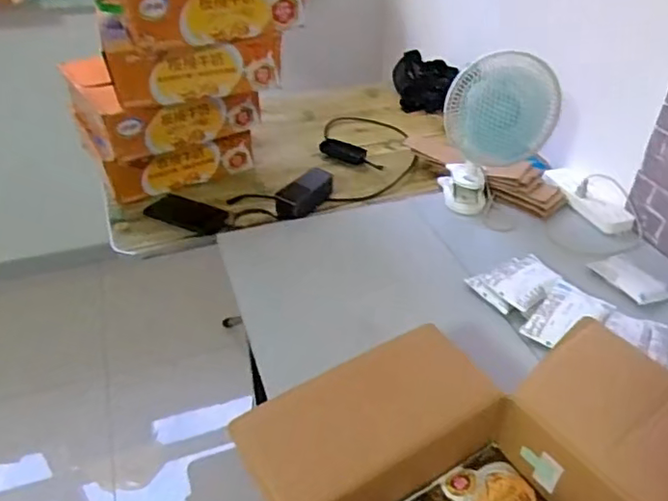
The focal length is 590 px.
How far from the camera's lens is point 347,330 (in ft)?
3.32

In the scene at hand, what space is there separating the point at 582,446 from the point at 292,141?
108.1cm

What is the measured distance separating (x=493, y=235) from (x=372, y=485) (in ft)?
2.10

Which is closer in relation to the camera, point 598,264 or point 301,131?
point 598,264

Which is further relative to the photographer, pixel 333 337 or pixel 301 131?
pixel 301 131

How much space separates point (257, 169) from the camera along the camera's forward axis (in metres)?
1.32

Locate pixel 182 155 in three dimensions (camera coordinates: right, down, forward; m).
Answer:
(-0.307, -0.192, 1.228)

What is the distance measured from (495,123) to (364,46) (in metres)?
1.08

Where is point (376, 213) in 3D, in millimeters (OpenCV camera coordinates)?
(85, -73, 1178)

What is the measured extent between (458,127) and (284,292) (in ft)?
1.48

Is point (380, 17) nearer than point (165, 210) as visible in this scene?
No

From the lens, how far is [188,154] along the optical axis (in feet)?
4.04

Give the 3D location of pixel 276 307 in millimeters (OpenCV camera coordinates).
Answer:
(-97, 97, 1000)

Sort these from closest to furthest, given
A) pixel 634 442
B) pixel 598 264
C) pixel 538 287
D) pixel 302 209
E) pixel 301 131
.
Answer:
1. pixel 634 442
2. pixel 538 287
3. pixel 598 264
4. pixel 302 209
5. pixel 301 131

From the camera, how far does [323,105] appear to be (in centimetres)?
159.0

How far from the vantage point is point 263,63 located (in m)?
1.10

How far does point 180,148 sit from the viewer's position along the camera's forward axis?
1212mm

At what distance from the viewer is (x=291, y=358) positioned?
0.99 meters

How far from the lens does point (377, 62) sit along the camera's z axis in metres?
2.10

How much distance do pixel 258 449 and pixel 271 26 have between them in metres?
0.77

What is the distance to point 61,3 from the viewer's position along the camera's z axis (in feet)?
5.41

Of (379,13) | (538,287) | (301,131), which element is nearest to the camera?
(538,287)

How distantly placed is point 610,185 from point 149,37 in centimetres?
92.7
